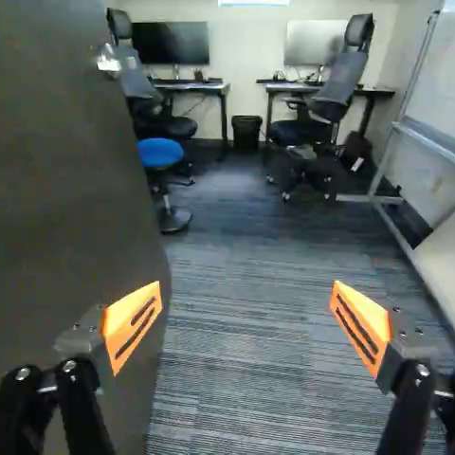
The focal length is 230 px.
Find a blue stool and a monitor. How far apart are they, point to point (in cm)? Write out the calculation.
Blue stool: pixel (160, 154), depth ≈ 129.4 cm
Monitor: pixel (162, 43), depth ≈ 230.7 cm
Gap in the image plane ≈ 157.1 cm
Depth gap = 230.7 - 129.4 = 101.3 cm
Straight-line distance = sqrt(gap in the image plane^2 + depth gap^2) = sqrt(157.1^2 + 101.3^2) = 186.9 cm
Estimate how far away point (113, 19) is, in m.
1.578
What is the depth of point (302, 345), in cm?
99.6
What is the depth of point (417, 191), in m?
1.707
